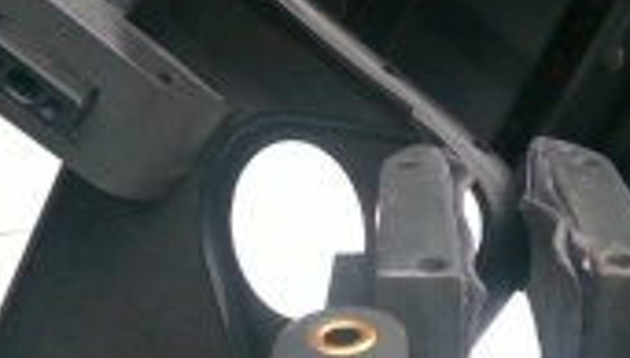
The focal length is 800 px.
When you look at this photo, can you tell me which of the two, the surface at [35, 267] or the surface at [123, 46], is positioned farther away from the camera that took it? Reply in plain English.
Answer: Of the surface at [35, 267] and the surface at [123, 46], the more distant from the viewpoint is the surface at [35, 267].
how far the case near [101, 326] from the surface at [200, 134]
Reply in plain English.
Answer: A string stretched from the case near [101, 326] to the surface at [200, 134] would measure 1.5 inches.
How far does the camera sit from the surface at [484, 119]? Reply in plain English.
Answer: From the viewpoint of this photo, the surface at [484, 119] is 62.7 inches away.
